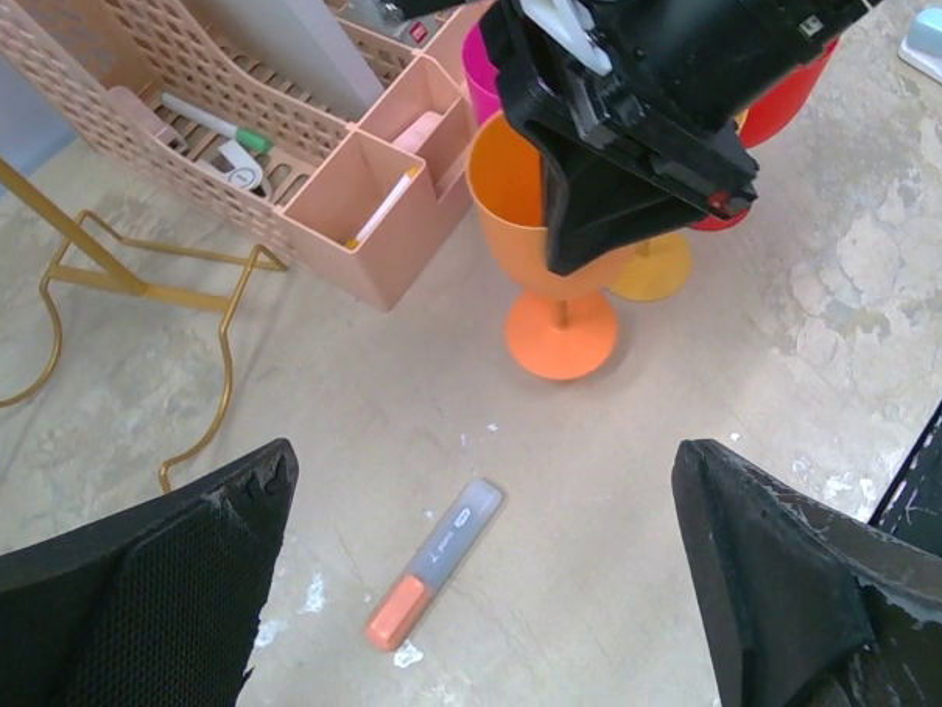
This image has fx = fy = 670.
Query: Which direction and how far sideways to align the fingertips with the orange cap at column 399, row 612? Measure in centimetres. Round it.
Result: Left: 7 centimetres.
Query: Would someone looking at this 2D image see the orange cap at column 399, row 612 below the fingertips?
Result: Yes.
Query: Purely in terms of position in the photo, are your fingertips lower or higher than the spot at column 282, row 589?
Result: Higher.
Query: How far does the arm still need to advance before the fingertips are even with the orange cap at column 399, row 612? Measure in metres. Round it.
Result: 0.07 metres.
